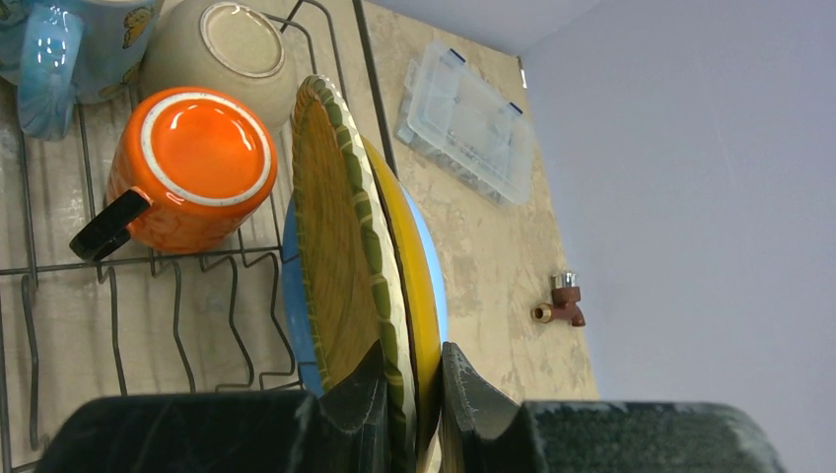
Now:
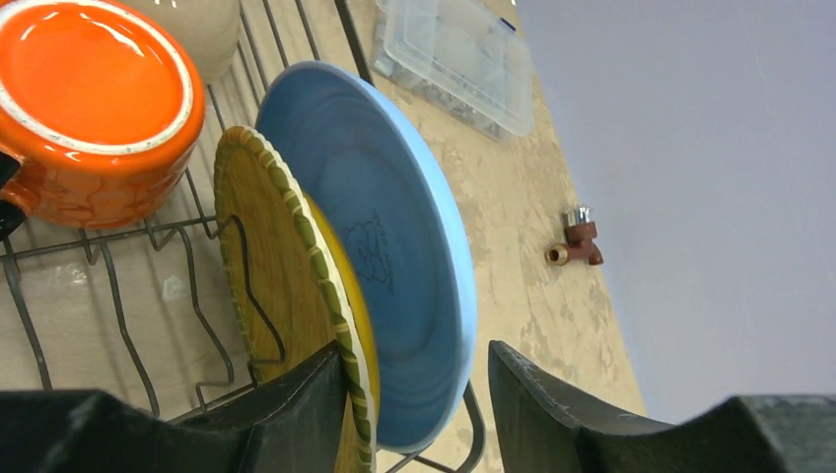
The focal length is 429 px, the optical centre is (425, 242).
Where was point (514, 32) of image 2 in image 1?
[520, 114]
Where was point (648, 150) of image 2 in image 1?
[632, 228]
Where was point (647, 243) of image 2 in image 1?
[626, 312]
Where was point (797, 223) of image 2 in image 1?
[757, 308]
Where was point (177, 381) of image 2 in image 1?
[201, 381]
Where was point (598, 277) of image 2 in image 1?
[580, 338]
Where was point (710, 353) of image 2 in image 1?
hidden
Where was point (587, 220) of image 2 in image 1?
[572, 284]
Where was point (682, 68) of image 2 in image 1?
[665, 161]
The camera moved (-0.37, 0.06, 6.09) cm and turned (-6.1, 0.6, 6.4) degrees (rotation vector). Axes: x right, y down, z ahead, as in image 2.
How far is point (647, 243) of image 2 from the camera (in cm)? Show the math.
In image 1: (626, 312)
Lens distortion: small
With the camera's turn undone = (626, 312) rotated by (6.1, -0.6, -6.4) degrees = (623, 243)
Disparity in x = 623 - 647 = -24 px
Pixels from centre = 623 - 425 = 198 px
Depth = (focal length · move right - pixels from centre · move ahead) / disparity = (429 · (-0.37) - 198 · 6.09) / (-24) = (-158.73 - 1205.82) / (-24) = -1364.55 / (-24) = 56.9 cm
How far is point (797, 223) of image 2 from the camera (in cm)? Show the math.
In image 1: (757, 308)
Lens distortion: small
With the camera's turn undone = (757, 308) rotated by (6.1, -0.6, -6.4) degrees = (751, 225)
Disparity in x = 751 - 797 = -46 px
Pixels from centre = 751 - 425 = 326 px
Depth = (focal length · move right - pixels from centre · move ahead) / disparity = (429 · (-0.37) - 326 · 6.09) / (-46) = (-158.73 - 1985.34) / (-46) = -2144.07 / (-46) = 46.6 cm
